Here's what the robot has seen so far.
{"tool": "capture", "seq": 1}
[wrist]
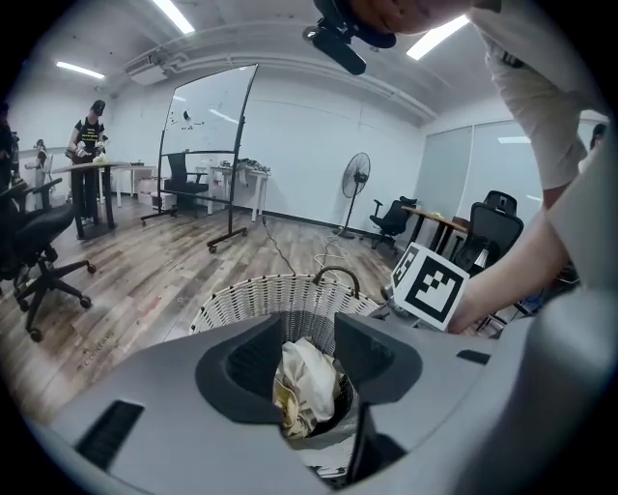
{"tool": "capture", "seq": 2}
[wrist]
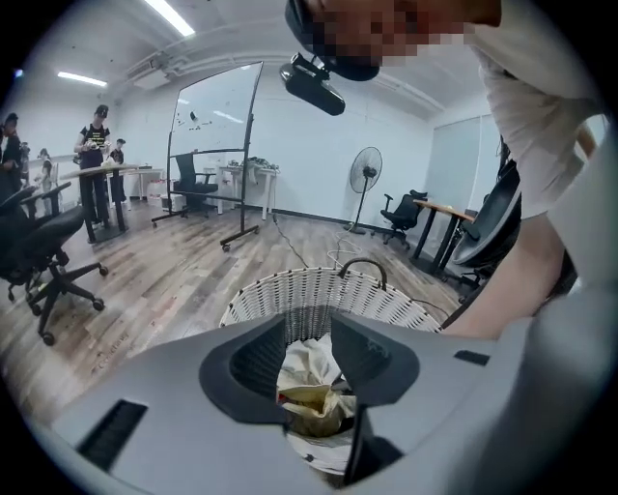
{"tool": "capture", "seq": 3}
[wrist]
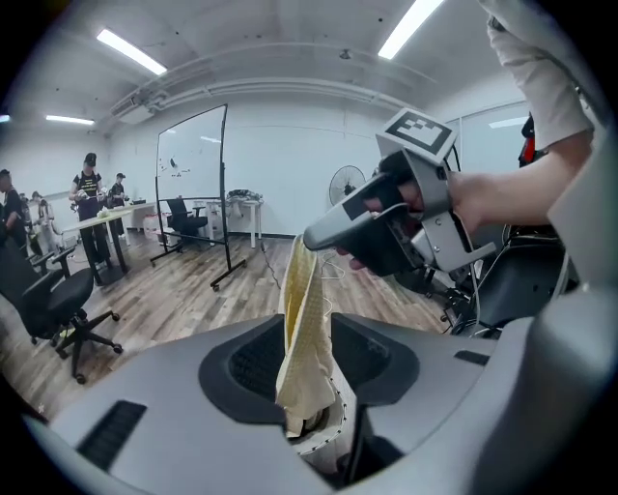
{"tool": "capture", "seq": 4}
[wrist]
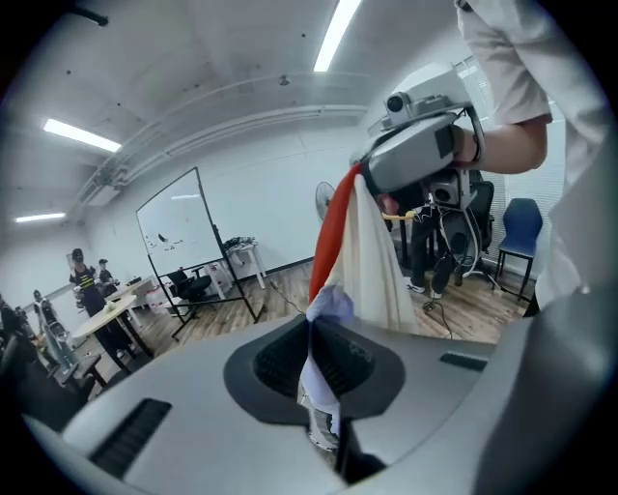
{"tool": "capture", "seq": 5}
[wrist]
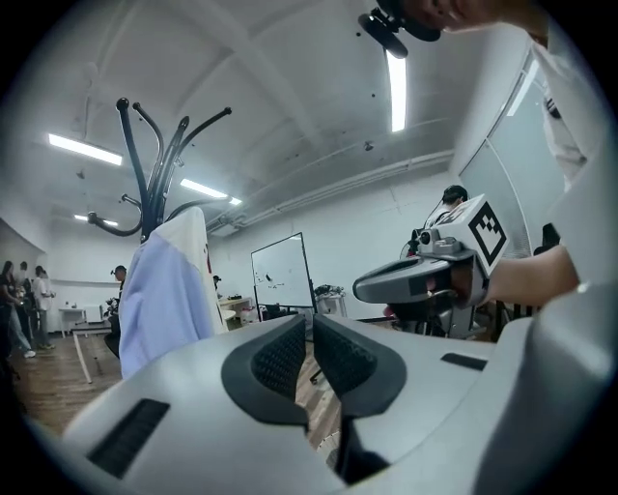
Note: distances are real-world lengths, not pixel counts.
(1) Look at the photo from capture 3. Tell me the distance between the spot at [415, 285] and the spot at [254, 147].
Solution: 329 centimeters
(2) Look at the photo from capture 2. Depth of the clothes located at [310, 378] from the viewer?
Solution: 34 centimeters
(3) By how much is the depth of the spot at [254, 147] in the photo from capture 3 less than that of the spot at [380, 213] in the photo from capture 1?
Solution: 45 centimeters
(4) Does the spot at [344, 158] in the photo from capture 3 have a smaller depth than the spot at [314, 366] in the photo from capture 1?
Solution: Nope
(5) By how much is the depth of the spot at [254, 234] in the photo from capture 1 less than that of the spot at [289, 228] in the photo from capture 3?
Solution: 113 centimeters
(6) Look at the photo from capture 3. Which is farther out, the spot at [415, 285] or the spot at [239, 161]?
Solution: The spot at [239, 161]
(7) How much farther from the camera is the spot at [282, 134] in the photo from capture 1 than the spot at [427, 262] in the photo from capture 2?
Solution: 49 centimeters
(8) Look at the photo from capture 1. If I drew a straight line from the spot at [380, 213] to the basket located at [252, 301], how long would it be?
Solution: 299 centimeters
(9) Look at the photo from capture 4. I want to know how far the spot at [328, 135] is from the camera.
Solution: 257 centimeters
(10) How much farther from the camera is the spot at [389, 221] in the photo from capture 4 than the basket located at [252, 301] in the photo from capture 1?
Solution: 196 centimeters
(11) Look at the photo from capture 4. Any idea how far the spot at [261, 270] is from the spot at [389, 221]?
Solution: 253 centimeters
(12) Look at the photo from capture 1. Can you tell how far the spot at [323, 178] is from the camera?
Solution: 249 centimeters
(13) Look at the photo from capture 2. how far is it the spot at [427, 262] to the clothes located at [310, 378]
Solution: 214 centimeters
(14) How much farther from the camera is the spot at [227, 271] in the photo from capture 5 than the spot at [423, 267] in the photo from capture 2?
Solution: 303 centimeters
